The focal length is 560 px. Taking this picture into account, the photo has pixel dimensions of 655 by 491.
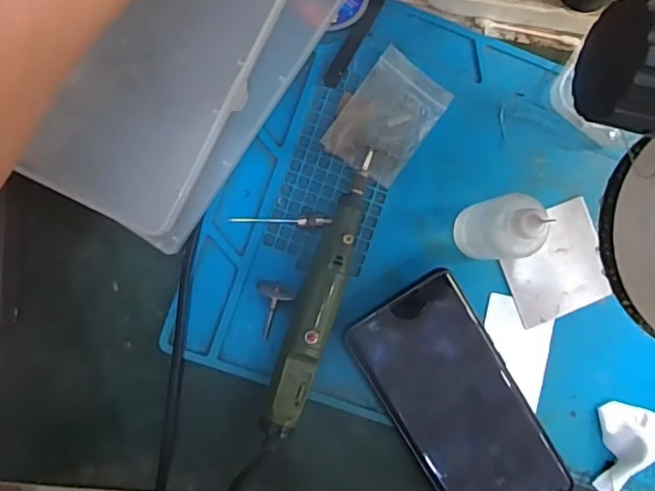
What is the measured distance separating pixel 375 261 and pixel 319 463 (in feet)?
0.43

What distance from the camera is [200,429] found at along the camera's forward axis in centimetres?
33.9

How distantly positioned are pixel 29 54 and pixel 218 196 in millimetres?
153

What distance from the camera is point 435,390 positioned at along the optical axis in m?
0.34

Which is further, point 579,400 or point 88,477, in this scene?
point 579,400

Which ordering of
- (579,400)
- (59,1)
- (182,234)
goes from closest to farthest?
(59,1) → (182,234) → (579,400)

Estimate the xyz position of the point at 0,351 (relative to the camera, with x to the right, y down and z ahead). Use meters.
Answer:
(-0.190, 0.062, 0.322)

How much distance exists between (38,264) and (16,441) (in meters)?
0.10

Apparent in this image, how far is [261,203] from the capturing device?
337 mm

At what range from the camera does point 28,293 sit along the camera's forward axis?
0.32 meters

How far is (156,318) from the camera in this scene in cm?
33.1

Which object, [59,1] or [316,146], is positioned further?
[316,146]

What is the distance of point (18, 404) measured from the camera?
32.1 cm

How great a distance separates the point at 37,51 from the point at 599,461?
15.07 inches

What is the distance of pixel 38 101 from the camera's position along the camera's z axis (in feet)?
0.66

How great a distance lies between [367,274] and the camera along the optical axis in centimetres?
34.5

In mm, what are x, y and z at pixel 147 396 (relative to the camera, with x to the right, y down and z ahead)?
(-106, 89, 327)

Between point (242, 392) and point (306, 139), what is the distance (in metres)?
0.16

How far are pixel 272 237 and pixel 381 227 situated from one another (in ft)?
0.22

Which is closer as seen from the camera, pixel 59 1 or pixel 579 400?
pixel 59 1

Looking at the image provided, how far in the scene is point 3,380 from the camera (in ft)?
1.05

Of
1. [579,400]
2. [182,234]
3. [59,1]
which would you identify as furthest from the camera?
[579,400]

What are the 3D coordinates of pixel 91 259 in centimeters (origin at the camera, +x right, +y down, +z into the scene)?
(-13.8, 0.8, 32.6)
